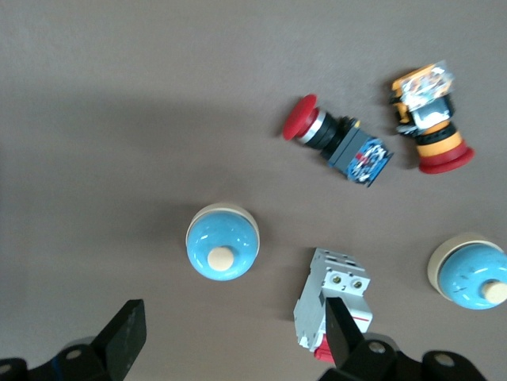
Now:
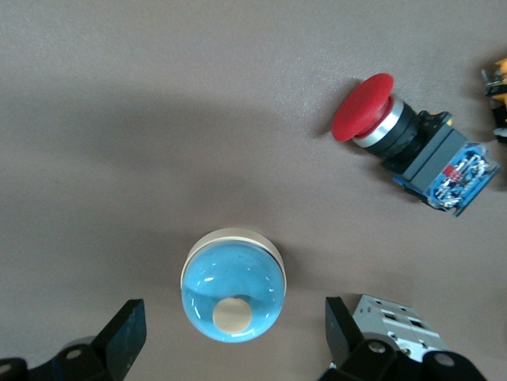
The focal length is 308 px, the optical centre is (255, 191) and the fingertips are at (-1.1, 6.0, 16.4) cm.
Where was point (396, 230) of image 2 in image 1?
[336, 200]
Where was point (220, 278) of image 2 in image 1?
[212, 235]
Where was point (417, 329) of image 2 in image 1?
[349, 266]
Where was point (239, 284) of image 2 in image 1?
[225, 239]
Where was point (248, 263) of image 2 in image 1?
[231, 226]
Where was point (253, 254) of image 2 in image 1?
[235, 220]
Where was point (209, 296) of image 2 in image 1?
[204, 247]
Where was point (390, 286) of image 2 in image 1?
[335, 241]
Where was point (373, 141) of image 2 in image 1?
[308, 139]
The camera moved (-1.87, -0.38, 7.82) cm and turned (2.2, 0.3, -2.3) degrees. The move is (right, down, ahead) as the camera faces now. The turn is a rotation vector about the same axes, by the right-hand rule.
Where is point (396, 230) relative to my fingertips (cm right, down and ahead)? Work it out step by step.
Same point in image 1: (336, 200)
Lens distortion: small
Corrected for the turn = (336, 200) rotated by (-2.2, -0.3, 2.3) degrees = (334, 215)
Disparity in x = 334 - 396 = -62 px
Pixels from centre = 334 - 255 = 79 px
Depth = (focal length * move right - pixels from centre * move ahead) / disparity = (308 * (-1.87) - 79 * 7.82) / (-62) = (-575.96 - 617.78) / (-62) = -1193.74 / (-62) = 19.3 cm
Right of the camera = (x - centre x) * depth / focal length = (396 - 255) * 19.3 / 308 = 8.8 cm
Down from the camera = (y - centre y) * depth / focal length = (230 - 191) * 19.3 / 308 = 2.4 cm
Offset = (right, down, depth) - fingertips = (8.8, 2.4, 19.3) - (-1.1, 6.0, 16.4) = (9.9, -3.6, 2.9) cm
Between the fingers? no
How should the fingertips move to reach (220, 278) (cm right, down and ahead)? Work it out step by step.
Same point in image 1: (212, 235)
Lens distortion: small
Corrected for the turn = (212, 235) rotated by (-2.2, -0.3, 2.3) degrees = (208, 245)
Disparity in y = 245 - 278 = -33 px
Pixels from centre = 245 - 191 = 54 px
Depth = (focal length * move down - pixels from centre * move ahead) / disparity = (308 * (-0.38) - 54 * 7.82) / (-33) = (-117.04 - 422.28) / (-33) = -539.32 / (-33) = 16.3 cm
Right of the camera = (x - centre x) * depth / focal length = (220 - 255) * 16.3 / 308 = -1.9 cm
Down from the camera = (y - centre y) * depth / focal length = (278 - 191) * 16.3 / 308 = 4.6 cm
Offset = (right, down, depth) - fingertips = (-1.9, 4.6, 16.3) - (-1.1, 6.0, 16.4) = (-0.8, -1.4, -0.1) cm
Between the fingers? maybe
